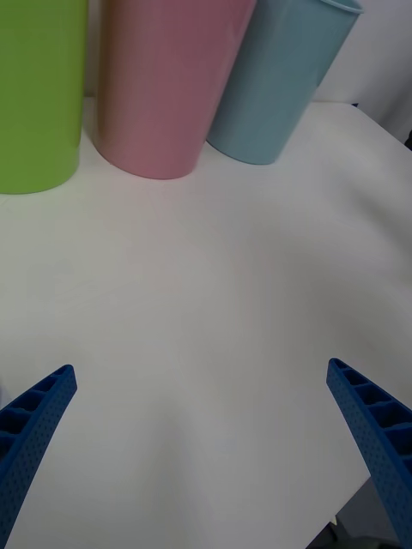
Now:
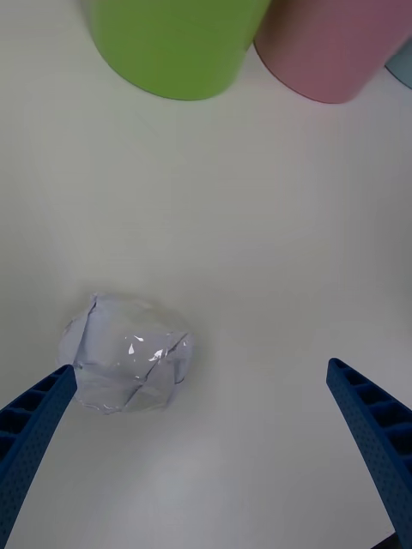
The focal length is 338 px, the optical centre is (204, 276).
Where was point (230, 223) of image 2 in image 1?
[67, 286]
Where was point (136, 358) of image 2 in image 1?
out of view
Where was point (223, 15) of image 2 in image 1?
[28, 118]
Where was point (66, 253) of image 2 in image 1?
out of view
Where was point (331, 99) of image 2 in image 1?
[166, 175]
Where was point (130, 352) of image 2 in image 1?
out of view
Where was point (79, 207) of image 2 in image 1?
out of view
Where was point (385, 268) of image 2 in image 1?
[231, 302]
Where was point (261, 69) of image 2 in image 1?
[101, 160]
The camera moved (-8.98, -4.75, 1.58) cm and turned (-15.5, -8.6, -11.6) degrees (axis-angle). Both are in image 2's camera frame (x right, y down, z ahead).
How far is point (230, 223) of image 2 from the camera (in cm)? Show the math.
In image 1: (67, 286)
Lens distortion: small
Corrected for the turn = (67, 286) rotated by (15.5, 8.6, 11.6) degrees = (129, 172)
Shift in x = 129 - 230 = -101 px
Pixels from centre = 129 - 204 = -75 px
Depth = (focal length · move right - pixels from centre · move ahead) / shift = (338 · (-8.98) - (-75) · 1.58) / (-101) = (-3035.24 - (-118.5)) / (-101) = -2916.74 / (-101) = 28.9 cm
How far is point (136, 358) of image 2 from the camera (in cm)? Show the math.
In image 1: out of view, so can't triangulate
Depth by eye ≈ 17.5 cm
